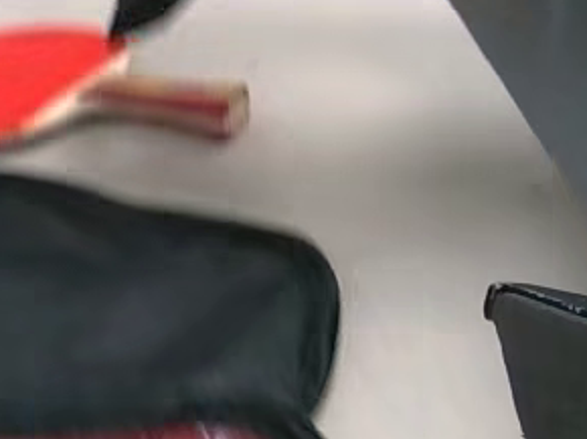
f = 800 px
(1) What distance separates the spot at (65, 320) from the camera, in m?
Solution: 0.312
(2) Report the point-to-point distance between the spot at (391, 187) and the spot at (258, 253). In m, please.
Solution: 0.080
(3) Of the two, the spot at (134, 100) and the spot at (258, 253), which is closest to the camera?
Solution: spot at (258, 253)
